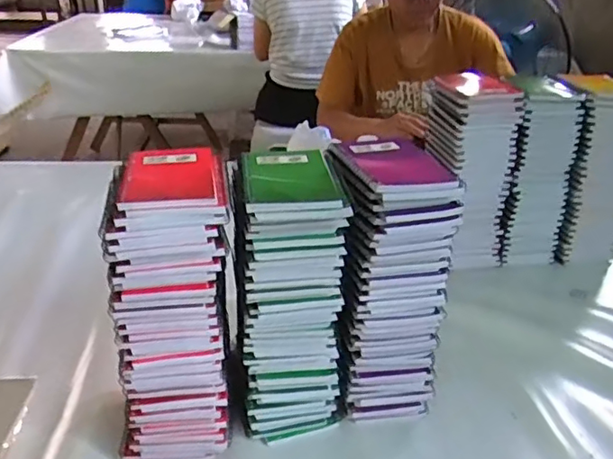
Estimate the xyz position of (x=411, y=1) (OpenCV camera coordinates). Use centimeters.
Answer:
(24.1, -52.4, 135.5)

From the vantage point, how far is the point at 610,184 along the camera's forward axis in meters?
0.911

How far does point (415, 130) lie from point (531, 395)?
30.46 inches

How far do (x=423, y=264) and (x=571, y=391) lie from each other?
28.8 centimetres

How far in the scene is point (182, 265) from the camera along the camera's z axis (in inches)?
20.18

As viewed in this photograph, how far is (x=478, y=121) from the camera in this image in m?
0.837

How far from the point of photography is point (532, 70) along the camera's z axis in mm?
2202

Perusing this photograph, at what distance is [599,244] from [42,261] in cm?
92.3

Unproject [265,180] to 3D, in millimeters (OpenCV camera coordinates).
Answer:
(-37, -44, 533)

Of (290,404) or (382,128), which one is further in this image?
(382,128)

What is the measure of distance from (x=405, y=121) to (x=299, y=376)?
2.942 feet

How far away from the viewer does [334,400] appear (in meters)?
0.619

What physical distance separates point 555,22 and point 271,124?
1114 millimetres

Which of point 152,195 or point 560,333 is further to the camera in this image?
point 560,333

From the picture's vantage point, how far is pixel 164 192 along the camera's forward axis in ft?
1.656

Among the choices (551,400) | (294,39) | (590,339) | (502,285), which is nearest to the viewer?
(551,400)

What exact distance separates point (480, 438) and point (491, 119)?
440 millimetres

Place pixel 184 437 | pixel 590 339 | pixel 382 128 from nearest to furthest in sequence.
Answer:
pixel 184 437 < pixel 590 339 < pixel 382 128

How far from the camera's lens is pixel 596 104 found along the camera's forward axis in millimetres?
856

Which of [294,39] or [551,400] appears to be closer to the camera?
[551,400]

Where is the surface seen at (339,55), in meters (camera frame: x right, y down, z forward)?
(0.085, -0.452, 1.530)

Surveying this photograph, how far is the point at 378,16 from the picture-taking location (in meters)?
1.543

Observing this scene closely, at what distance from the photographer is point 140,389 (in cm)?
55.2
